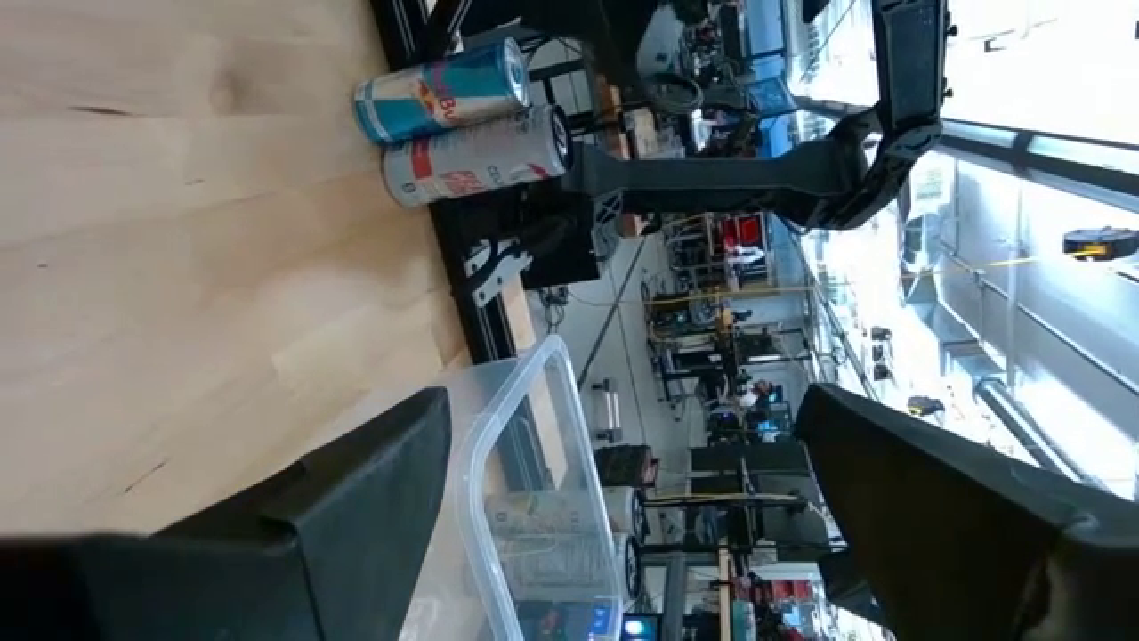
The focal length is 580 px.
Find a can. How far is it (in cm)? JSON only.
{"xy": [452, 91], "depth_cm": 43.3}
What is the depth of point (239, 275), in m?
0.335
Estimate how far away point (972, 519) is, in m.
0.068
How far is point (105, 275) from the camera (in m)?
0.263
